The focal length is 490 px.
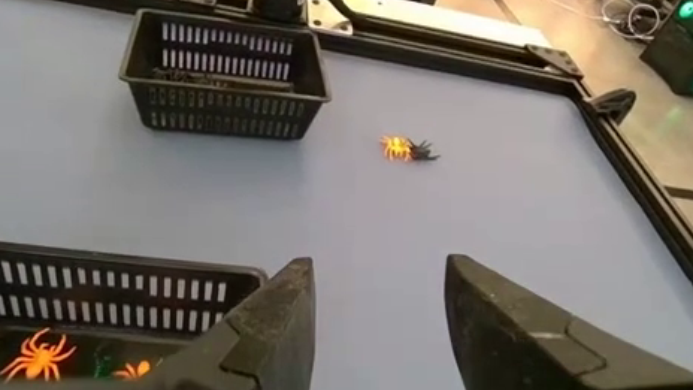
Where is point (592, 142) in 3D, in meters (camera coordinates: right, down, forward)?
(0.268, -0.057, 0.537)

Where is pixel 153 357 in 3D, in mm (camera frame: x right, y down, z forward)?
(-103, 86, 251)

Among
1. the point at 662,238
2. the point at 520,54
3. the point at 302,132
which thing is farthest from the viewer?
the point at 520,54

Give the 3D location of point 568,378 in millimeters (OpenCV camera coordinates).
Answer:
(28, 23, 61)

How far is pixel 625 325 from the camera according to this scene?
358mm

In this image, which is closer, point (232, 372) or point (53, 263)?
point (232, 372)

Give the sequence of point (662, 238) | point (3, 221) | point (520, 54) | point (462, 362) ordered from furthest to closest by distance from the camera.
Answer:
point (520, 54)
point (662, 238)
point (3, 221)
point (462, 362)

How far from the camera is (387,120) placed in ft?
1.553

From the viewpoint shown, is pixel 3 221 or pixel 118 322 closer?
pixel 118 322

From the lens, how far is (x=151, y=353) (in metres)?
0.253

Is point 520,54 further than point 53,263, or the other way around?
point 520,54

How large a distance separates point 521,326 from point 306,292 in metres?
0.037

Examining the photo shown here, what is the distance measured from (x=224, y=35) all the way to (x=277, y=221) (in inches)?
7.53

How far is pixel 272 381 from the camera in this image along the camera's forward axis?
0.212 feet

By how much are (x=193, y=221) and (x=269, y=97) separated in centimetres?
11.0

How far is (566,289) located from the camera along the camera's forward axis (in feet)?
1.212

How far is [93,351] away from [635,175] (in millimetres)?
493

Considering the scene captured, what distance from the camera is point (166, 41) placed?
421 millimetres

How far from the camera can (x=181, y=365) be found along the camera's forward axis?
6.0 cm

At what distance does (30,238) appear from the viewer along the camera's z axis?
28.7cm

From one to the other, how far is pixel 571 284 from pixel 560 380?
0.344m

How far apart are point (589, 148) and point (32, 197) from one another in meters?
0.518

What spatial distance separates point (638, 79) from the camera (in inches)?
121.18
